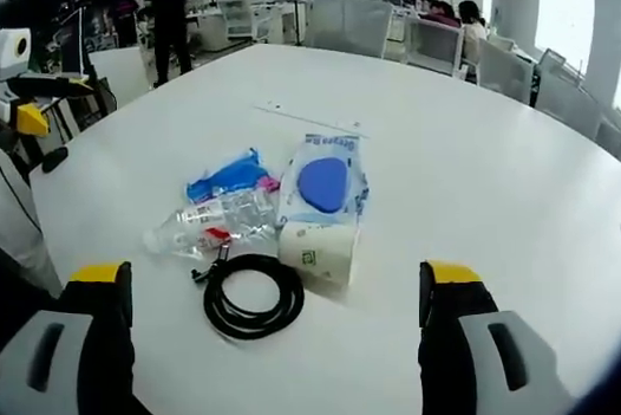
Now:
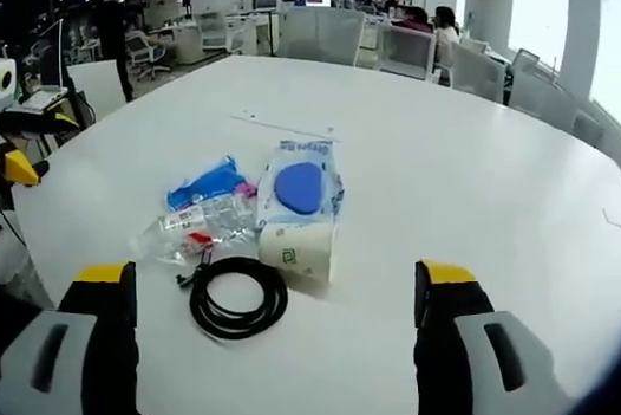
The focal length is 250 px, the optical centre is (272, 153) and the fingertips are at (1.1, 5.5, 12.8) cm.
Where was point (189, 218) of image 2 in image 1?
[207, 212]
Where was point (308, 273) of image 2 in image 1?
[327, 276]
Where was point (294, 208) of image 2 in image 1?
[317, 206]
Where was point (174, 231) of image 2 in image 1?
[191, 224]
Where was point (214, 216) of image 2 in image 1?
[233, 212]
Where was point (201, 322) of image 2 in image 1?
[214, 320]
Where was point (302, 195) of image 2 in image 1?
[326, 192]
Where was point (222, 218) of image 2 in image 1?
[242, 213]
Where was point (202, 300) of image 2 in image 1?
[216, 298]
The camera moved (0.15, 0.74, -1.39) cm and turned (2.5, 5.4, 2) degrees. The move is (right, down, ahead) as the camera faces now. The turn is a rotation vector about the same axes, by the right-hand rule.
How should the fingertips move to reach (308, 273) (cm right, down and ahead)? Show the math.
Match in image 1: (327, 276)
Lens distortion: too large to triangulate
Depth by eye ≈ 25.1 cm
Right of the camera ≈ 4.0 cm
Down from the camera ≈ 13.3 cm
Offset = (right, down, depth) - fingertips = (4.0, 13.3, 25.1) - (1.1, 5.5, 12.8) = (2.9, 7.8, 12.3) cm
Between the fingers? no
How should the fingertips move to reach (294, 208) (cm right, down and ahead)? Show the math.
Match in image 1: (317, 206)
Lens distortion: small
Without the rotation = (317, 206) rotated by (-2.5, -5.4, -2) degrees = (295, 216)
Shift in y = 216 - 208 = 8 px, too small to triangulate
Depth by eye ≈ 36.7 cm
Right of the camera ≈ 3.4 cm
Down from the camera ≈ 8.3 cm
Offset = (right, down, depth) - fingertips = (3.4, 8.3, 36.7) - (1.1, 5.5, 12.8) = (2.3, 2.8, 23.9) cm
Between the fingers? no
